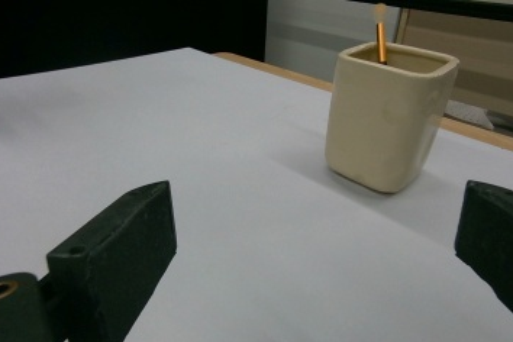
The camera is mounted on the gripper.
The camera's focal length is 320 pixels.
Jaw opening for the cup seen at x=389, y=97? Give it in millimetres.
89 millimeters.
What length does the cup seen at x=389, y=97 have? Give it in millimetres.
130 millimeters.
